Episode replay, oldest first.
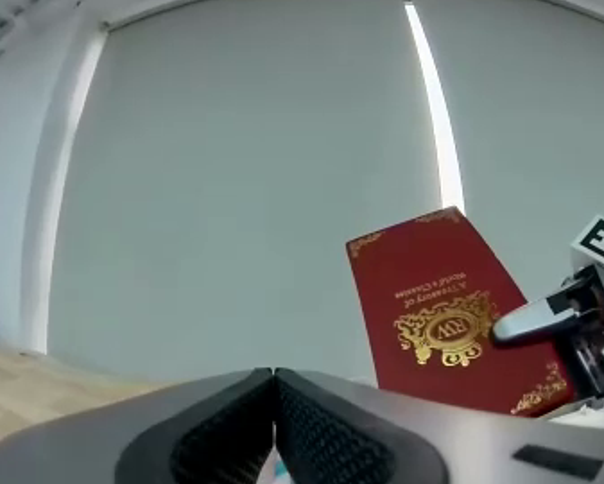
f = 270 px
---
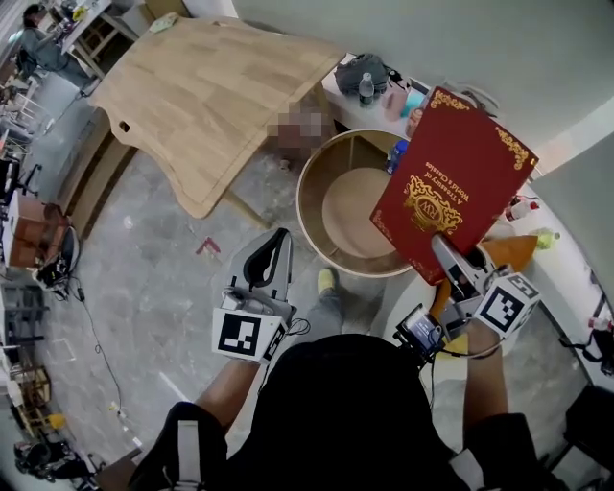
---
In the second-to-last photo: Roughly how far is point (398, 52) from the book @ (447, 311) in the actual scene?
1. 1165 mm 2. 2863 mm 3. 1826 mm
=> 1
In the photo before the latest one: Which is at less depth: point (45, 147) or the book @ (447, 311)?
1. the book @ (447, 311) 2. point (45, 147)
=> 1
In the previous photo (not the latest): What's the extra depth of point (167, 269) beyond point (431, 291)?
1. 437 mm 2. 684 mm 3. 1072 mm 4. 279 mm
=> 2
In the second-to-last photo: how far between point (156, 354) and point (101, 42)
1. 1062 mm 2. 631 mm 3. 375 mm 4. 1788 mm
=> 4
